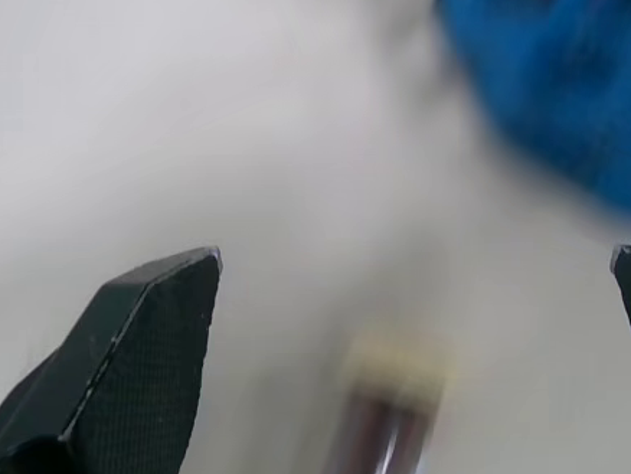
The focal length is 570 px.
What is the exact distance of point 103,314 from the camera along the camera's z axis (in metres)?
0.073

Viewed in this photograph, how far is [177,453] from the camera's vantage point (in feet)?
0.273

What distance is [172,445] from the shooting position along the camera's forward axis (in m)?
0.081

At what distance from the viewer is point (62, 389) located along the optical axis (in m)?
0.064

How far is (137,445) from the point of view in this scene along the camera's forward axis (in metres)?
0.071

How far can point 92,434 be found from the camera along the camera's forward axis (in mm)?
63
